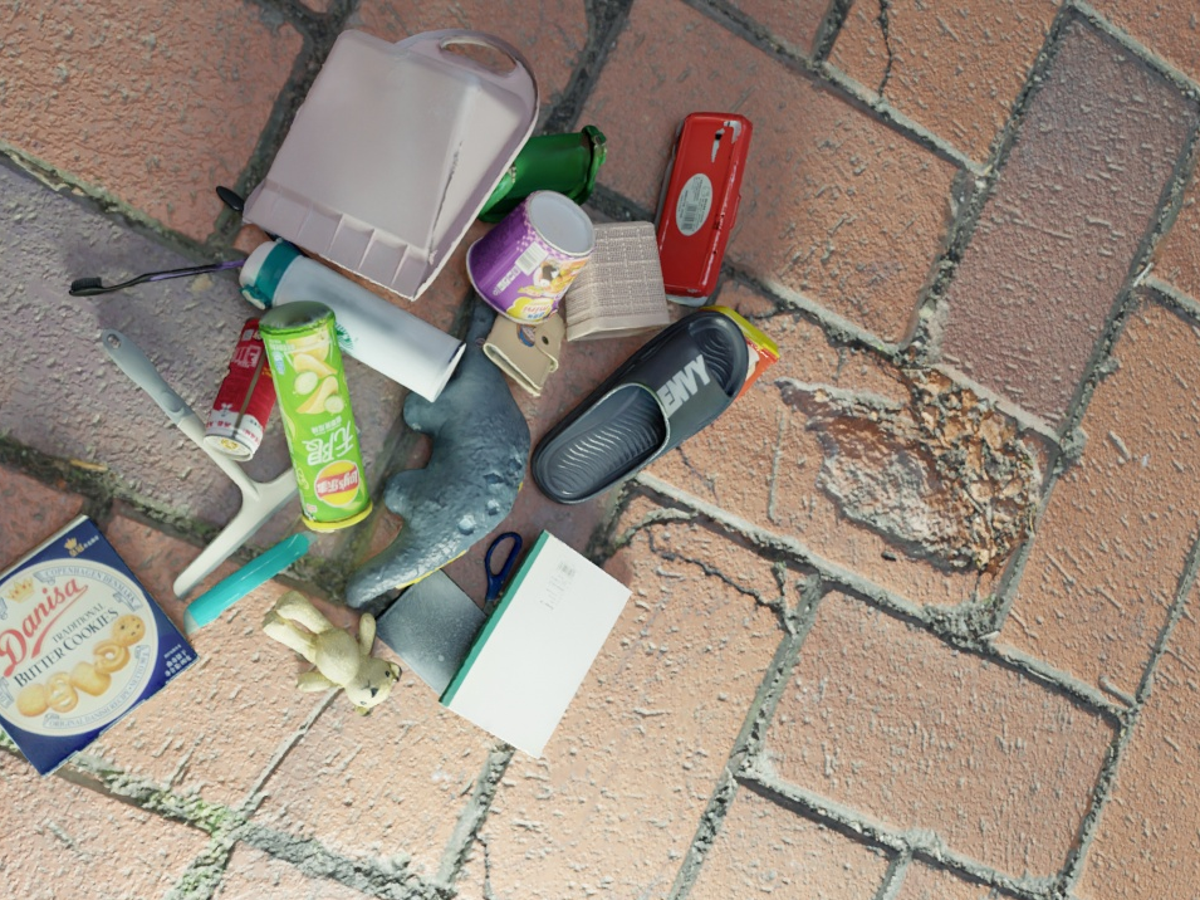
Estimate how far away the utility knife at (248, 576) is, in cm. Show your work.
Edges: (184, 624), (312, 532)
True size parallel to the image plane ~ 15.7 cm
Apparent size = sqrt((312 - 184)**2 + (624 - 532)**2) = 158 px
Focal length ~ 1150 px
Depth = focal length * true size / apparent size = 1150 * 15.7 / 158 = 114.3 cm
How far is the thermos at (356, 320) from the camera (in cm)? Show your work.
Edges: (245, 260), (451, 375)
True size parallel to the image plane ~ 23.1 cm
Apparent size = sqrt((451 - 245)**2 + (375 - 260)**2) = 236 px
Depth = focal length * true size / apparent size = 1150 * 23.1 / 236 = 112.6 cm
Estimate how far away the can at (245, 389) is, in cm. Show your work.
Edges: (257, 319), (212, 446)
True size parallel to the image plane ~ 13.0 cm
Apparent size = sqrt((257 - 212)**2 + (446 - 319)**2) = 135 px
Depth = focal length * true size / apparent size = 1150 * 13.0 / 135 = 110.7 cm
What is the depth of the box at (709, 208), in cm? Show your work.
Edges: (723, 112), (675, 302)
True size parallel to the image plane ~ 21.4 cm
Apparent size = sqrt((723 - 675)**2 + (302 - 112)**2) = 196 px
Depth = focal length * true size / apparent size = 1150 * 21.4 / 196 = 125.6 cm
